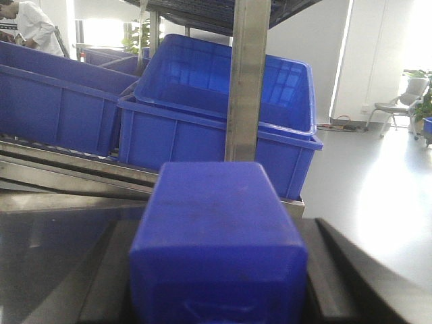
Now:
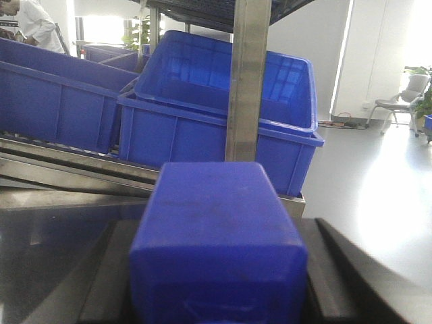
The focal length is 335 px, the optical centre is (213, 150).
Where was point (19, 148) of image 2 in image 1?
[19, 151]
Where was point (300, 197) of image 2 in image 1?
[299, 200]
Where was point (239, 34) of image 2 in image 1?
[238, 37]
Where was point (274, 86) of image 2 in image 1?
[273, 89]
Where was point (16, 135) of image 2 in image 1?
[16, 138]
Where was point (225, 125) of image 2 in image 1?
[224, 129]
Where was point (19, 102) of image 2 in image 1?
[19, 105]
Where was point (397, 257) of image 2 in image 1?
[396, 260]
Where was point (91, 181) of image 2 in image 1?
[91, 184]
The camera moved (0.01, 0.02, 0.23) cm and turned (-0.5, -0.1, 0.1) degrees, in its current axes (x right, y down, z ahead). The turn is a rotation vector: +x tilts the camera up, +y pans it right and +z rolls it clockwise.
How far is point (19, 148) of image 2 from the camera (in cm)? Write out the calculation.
Match in image 1: (19, 151)
Lens distortion: small
Without the rotation = (19, 151) rotated by (0.5, 0.1, -0.1) degrees = (20, 148)
Disparity in x = 20 − 19 = 1 px, too small to triangulate
Depth by eye ≈ 76.1 cm
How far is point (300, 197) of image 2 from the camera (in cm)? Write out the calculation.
Match in image 1: (299, 200)
Lens distortion: small
Without the rotation = (299, 200) rotated by (0.5, 0.1, -0.1) degrees = (300, 197)
Disparity in x = 300 − 300 = 0 px, too small to triangulate
Depth by eye ≈ 80.4 cm
